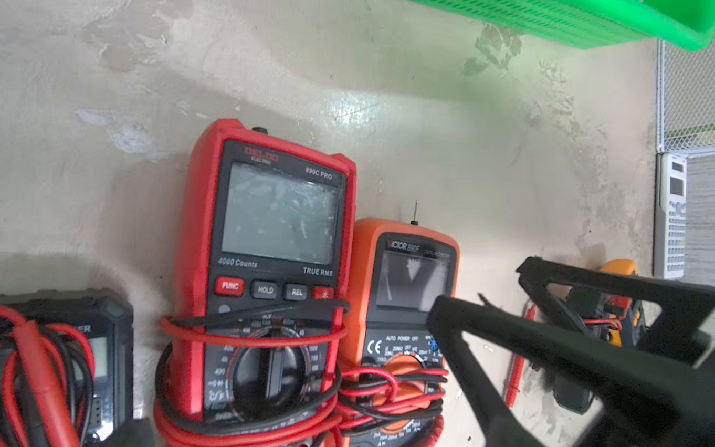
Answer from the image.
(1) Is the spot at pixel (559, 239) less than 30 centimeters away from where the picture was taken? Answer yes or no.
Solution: no
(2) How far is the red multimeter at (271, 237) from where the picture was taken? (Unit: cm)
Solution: 15.6 centimeters or so.
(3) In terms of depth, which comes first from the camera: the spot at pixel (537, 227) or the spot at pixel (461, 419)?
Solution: The spot at pixel (461, 419), by the look of it.
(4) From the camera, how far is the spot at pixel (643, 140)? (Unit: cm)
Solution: The spot at pixel (643, 140) sits about 53.5 centimeters away.
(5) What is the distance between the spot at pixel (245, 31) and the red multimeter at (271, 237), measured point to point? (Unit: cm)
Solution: Around 11.9 centimeters, point to point.
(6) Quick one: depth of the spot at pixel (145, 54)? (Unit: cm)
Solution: Looks like 16.7 centimeters.
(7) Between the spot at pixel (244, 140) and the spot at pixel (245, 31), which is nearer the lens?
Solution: The spot at pixel (244, 140) is the nearer one.
